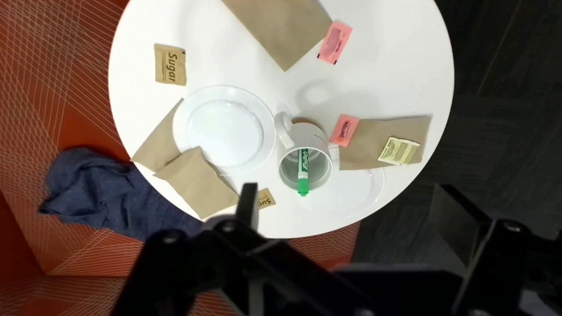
Let me know the depth of the green marker @ (302, 177).
A) 118.4 cm
B) 52.2 cm
C) 178.3 cm
D) 78.6 cm
B)
Tell me the distance between the camera and the spot at pixel (441, 87).
A) 56.2 cm
B) 24.7 cm
C) 37.2 cm
D) 84.7 cm
A)
I'd like to know the distance between the spot at pixel (272, 79) and the green marker @ (302, 177).
A) 11.6 cm
B) 5.3 cm
C) 7.8 cm
D) 17.3 cm
D)
Pick the farther one: the spot at pixel (272, 79) or the spot at pixel (6, 102).
A) the spot at pixel (6, 102)
B) the spot at pixel (272, 79)
A)
